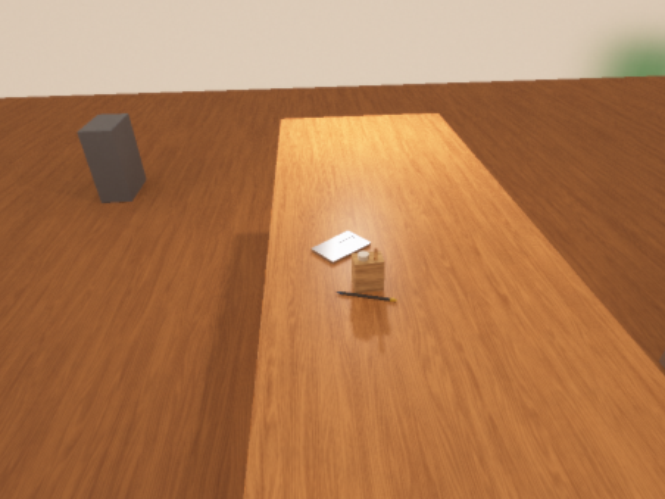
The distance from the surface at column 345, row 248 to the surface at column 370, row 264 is 18.4 cm.
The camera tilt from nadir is 59 degrees.
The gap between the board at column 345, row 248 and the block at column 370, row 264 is 7.9 cm.
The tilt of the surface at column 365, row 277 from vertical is 0 degrees.
